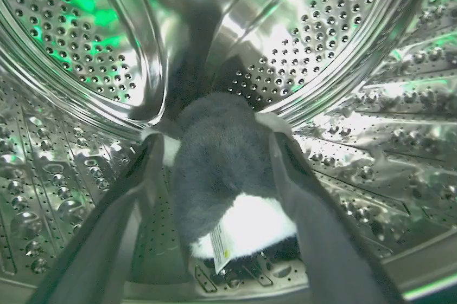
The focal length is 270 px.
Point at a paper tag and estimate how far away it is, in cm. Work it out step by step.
Pixel: (219, 238)
Edge pixels: (217, 224), (224, 267)
Size in pixels = √((224 − 217)² + (267 − 224)²) = 44 px
Real size ≈ 3.5 cm
Depth = focal length × real size ÷ size in pixels = 270 × 3.5 ÷ 44 = 21.5 cm
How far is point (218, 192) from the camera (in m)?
0.22
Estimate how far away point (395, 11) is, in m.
0.30
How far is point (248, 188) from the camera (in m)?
0.22
